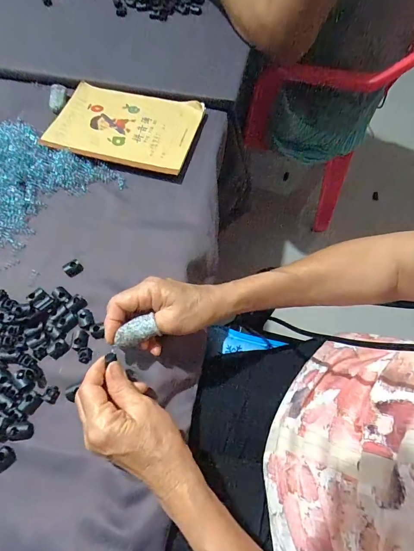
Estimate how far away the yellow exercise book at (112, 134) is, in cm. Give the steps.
Opposite edges: (59, 113), (193, 139)
Physical span ≈ 20.1 cm
Span in the image = √((193 - 59)² + (139 - 113)²) = 136 px
Focal length ≈ 320 px
Distance from the camera = focal length × physical span / span in the image = 320 × 20.1 / 136 = 47.3 cm
